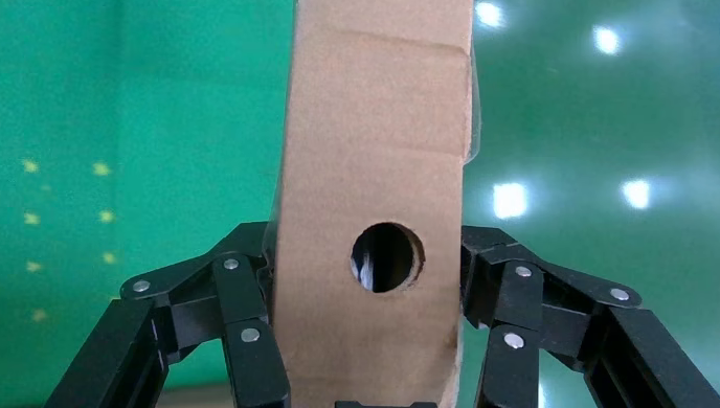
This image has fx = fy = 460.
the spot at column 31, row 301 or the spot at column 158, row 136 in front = the spot at column 31, row 301
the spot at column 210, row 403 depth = 494 millimeters
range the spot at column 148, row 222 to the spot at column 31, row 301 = 144 millimeters
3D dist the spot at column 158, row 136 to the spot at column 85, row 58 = 126 millimeters
